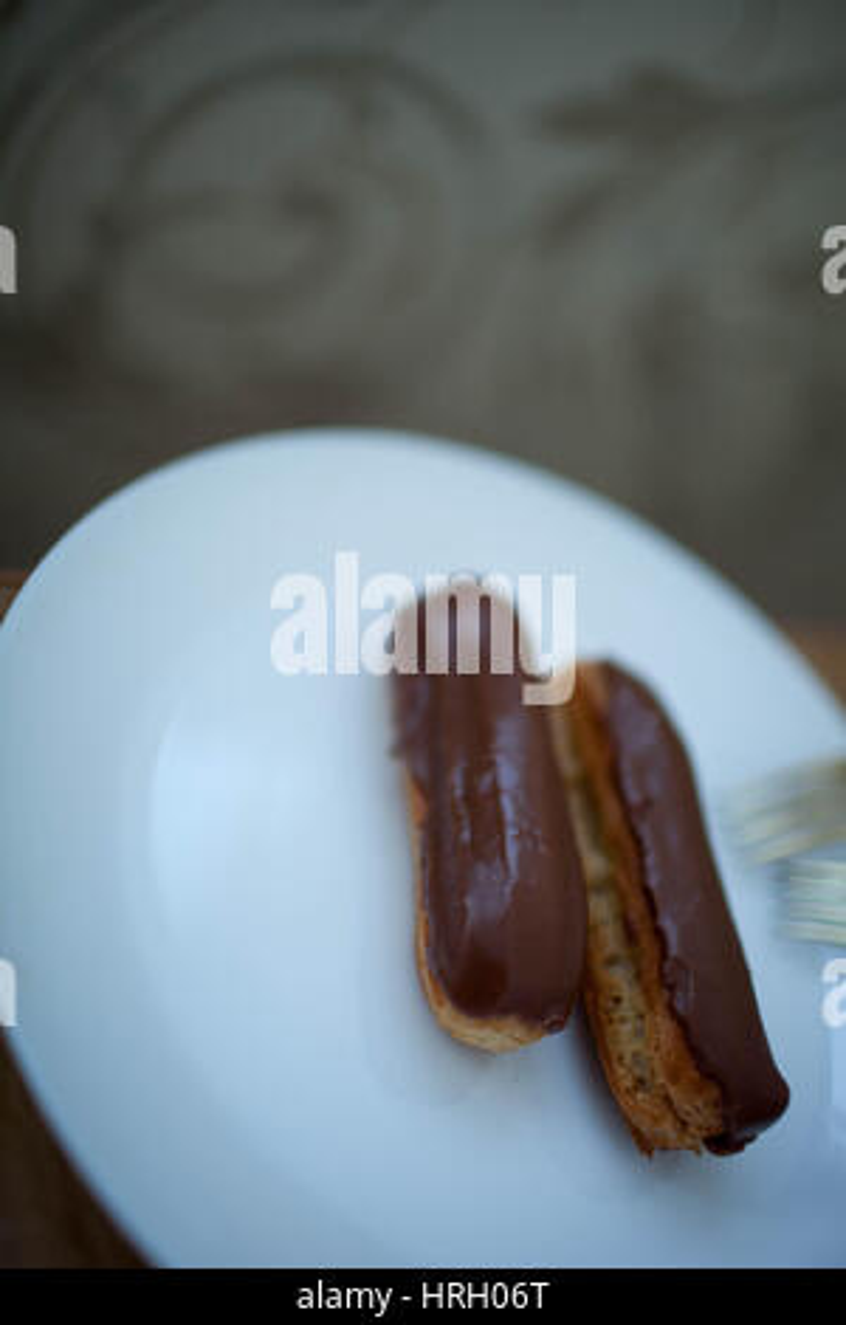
The distance of the chocolate glaze topping at [689, 911] from the golden brown pastry at [658, 928] is about 8mm.
Of the two, the golden brown pastry at [658, 928] and pixel [195, 46], the one nearest the camera is the golden brown pastry at [658, 928].
Going straight from pixel [664, 1058] to pixel [246, 308] covers 269mm.
Comparing the chocolate glaze topping at [689, 911] and pixel [246, 308], the more distant object is pixel [246, 308].
Looking through the camera, pixel [664, 1058] is about 259mm away.
Pixel [195, 46] and pixel [35, 615] sit about 236mm from each other.
